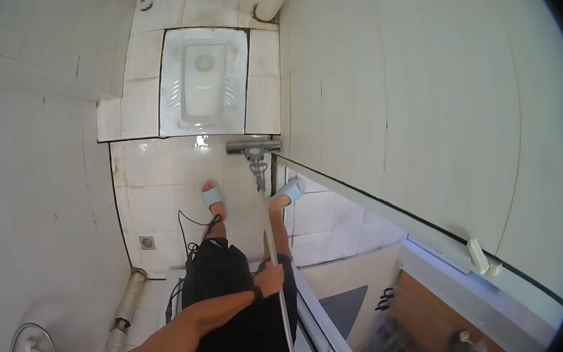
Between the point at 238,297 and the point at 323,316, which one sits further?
the point at 323,316

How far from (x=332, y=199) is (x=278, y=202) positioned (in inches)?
19.78

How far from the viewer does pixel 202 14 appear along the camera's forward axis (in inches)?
31.98

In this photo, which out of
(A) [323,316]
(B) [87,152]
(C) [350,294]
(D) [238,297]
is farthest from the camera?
(C) [350,294]

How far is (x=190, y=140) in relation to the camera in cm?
108.0

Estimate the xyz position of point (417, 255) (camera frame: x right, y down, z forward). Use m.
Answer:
(1.217, 0.694, 1.563)

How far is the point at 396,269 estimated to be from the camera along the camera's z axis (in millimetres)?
1748

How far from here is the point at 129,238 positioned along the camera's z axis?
103.7 centimetres

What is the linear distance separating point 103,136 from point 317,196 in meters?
1.30

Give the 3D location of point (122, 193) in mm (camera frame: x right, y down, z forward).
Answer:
(-885, 95, 982)

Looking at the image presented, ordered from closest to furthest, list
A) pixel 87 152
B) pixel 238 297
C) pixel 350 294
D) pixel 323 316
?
pixel 238 297, pixel 87 152, pixel 323 316, pixel 350 294

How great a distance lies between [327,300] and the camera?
5.533ft

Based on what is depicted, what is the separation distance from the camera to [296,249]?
141.5cm

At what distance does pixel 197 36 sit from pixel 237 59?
9.28 inches

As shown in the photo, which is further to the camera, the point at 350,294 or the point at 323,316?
the point at 350,294

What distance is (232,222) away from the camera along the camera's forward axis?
140.0 centimetres

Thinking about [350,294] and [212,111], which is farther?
[350,294]

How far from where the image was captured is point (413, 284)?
1533 millimetres

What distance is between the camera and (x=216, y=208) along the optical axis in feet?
3.77

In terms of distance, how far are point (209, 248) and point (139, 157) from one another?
71.2 cm

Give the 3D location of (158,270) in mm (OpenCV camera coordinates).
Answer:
(-764, 605, 1123)

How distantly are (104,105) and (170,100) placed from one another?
34.8cm

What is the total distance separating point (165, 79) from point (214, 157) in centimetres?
49.1
